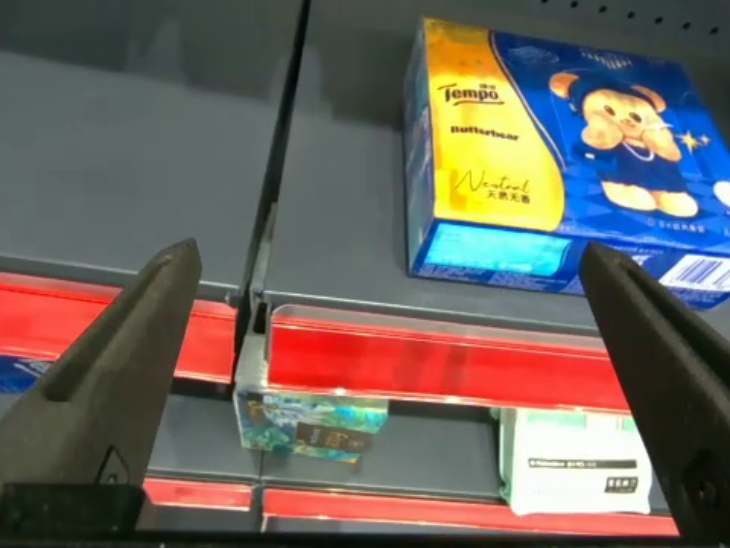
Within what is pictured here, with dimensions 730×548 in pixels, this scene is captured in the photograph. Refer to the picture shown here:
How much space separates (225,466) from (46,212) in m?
0.433

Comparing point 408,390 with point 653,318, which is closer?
point 653,318

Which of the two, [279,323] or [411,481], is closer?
[279,323]

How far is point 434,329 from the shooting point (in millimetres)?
235

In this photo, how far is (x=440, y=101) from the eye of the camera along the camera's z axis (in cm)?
24.0

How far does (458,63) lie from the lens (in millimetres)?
258

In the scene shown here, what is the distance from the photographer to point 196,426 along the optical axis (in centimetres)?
59.1

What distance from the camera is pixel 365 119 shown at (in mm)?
300

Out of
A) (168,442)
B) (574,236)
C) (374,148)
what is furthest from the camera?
(168,442)

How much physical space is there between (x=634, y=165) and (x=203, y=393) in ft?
1.756

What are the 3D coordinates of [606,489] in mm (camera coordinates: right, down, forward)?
(289, 259, 602)

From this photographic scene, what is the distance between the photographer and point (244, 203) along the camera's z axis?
24.9cm

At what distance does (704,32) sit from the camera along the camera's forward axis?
420 millimetres

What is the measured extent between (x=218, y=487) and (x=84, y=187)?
449mm

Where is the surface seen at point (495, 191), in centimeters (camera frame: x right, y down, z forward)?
(5.6, -3.6, 21.6)

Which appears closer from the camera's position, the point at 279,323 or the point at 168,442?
the point at 279,323

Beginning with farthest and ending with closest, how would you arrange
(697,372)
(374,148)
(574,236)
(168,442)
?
(168,442) → (374,148) → (574,236) → (697,372)

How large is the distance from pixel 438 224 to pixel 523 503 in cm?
49.4

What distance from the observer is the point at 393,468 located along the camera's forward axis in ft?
1.978

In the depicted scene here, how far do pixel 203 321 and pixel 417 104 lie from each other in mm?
159

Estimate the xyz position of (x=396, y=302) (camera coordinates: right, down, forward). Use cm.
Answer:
(1.4, 1.3, 23.6)

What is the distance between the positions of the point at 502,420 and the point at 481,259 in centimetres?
45.2

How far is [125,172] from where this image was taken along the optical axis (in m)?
0.245
